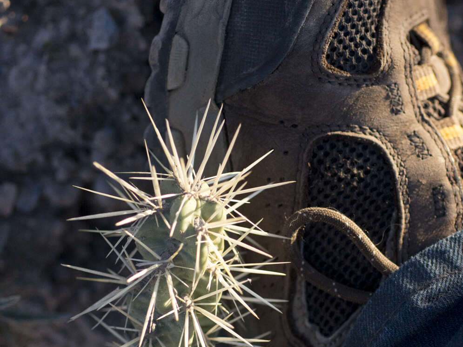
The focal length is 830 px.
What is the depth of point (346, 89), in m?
0.26
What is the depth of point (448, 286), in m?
0.23
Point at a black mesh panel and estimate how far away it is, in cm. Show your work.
Location: (357, 200)
Edges: (331, 335), (356, 139)
Size in the image = sqrt((356 - 331)^2 + (335 - 139)^2) = 198 px
Real size: about 6.4 cm
Depth = focal length * real size / size in the image = 830 * 6.4 / 198 = 26.8 cm
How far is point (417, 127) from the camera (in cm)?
27.0
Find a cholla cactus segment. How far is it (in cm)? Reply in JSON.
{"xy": [184, 304], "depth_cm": 22.8}
